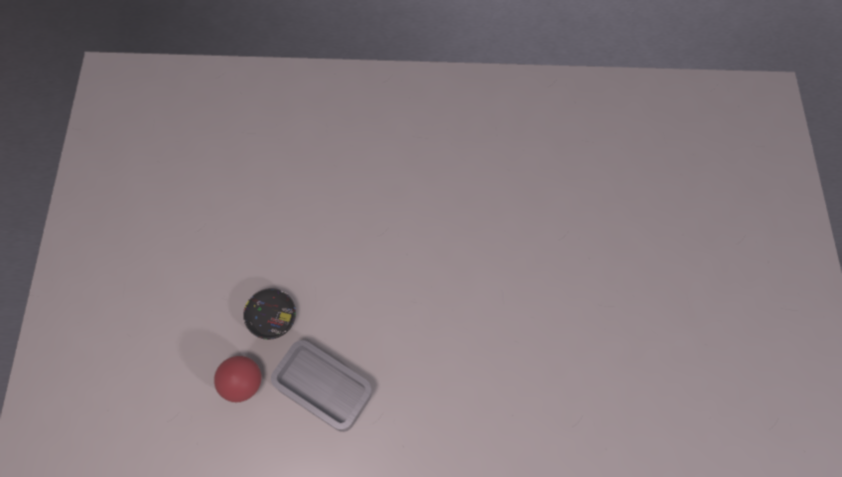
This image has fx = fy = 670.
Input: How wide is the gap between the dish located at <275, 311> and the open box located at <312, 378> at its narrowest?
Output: Approx. 1.0 inches.
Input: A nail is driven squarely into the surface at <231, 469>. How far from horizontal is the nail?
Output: Approx. 90°.
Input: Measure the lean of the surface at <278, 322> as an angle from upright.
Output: Approx. 90°.
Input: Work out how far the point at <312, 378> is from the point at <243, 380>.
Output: Approx. 4.1 inches.
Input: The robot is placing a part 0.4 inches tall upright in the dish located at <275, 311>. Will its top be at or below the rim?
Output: Yes.
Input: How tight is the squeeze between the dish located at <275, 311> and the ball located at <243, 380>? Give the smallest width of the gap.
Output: Approx. 1.4 inches.
